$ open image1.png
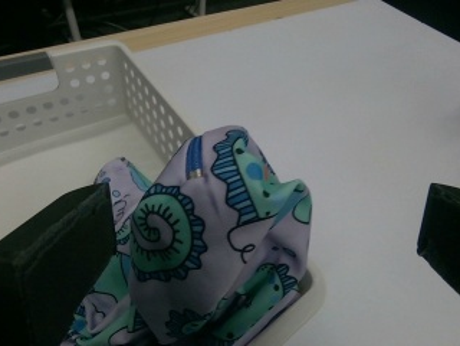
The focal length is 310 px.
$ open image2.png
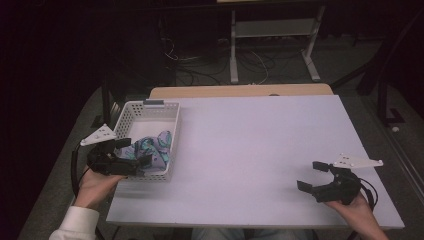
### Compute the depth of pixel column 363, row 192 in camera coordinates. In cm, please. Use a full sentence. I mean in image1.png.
Pixel column 363, row 192 appears at a camera distance of 33 cm.

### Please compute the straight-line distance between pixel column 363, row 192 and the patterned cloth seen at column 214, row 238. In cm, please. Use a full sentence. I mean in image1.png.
From pixel column 363, row 192 to the patterned cloth seen at column 214, row 238 it is 28 cm.

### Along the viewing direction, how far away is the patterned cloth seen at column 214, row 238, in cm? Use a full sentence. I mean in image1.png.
Relative to the camera, the patterned cloth seen at column 214, row 238 sits at a depth of 10 cm.

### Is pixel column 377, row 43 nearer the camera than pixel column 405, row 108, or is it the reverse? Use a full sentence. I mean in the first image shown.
Checking pixel column 377, row 43 against pixel column 405, row 108, the one with less depth is pixel column 405, row 108.

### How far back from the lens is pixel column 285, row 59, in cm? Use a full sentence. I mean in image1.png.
The distance between the lens and pixel column 285, row 59 is 49 cm.

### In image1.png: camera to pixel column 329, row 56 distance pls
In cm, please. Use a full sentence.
The depth at pixel column 329, row 56 is 51 cm.

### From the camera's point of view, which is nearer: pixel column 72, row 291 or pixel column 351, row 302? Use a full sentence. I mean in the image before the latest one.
For pixel column 72, row 291 versus pixel column 351, row 302, closer to the camera is pixel column 72, row 291.

